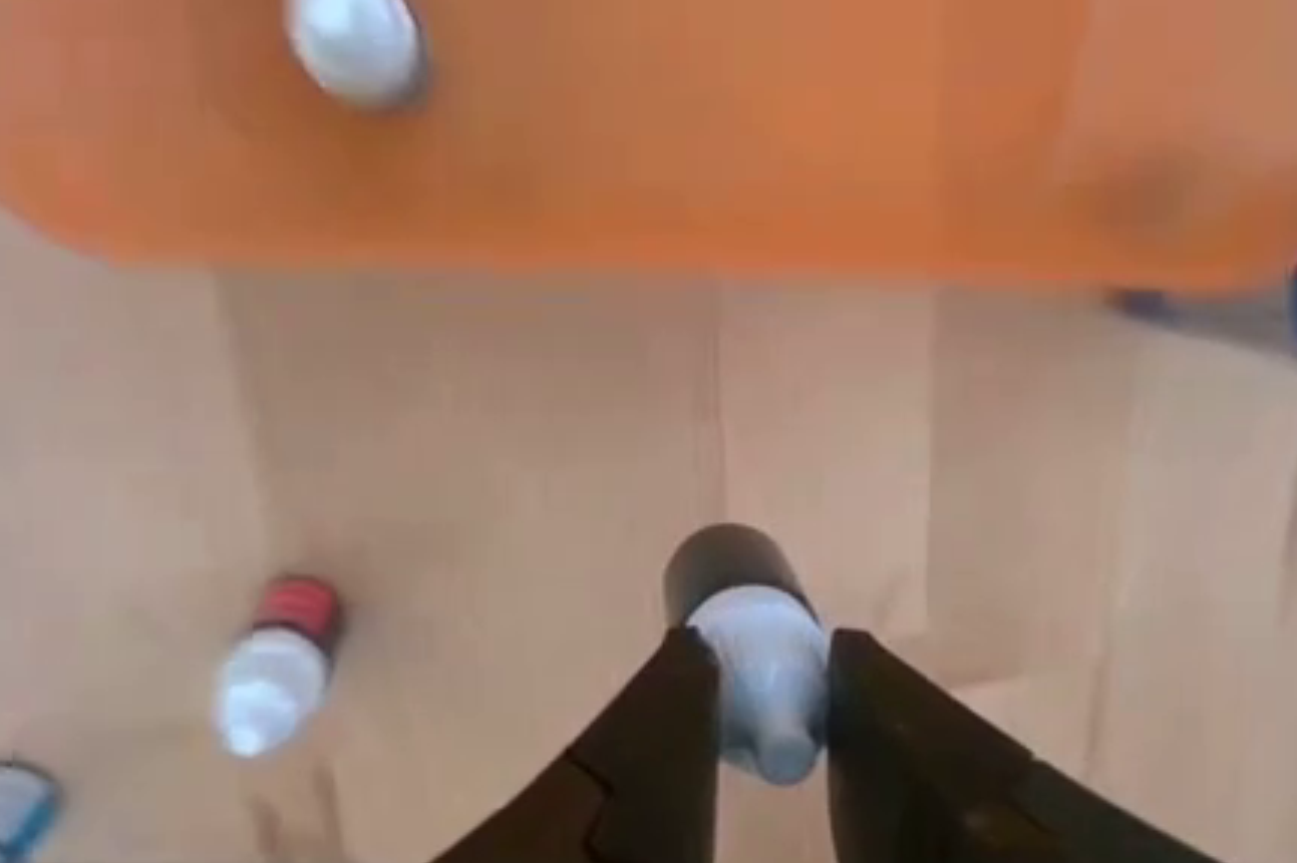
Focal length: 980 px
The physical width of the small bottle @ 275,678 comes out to 1.8 centimetres.
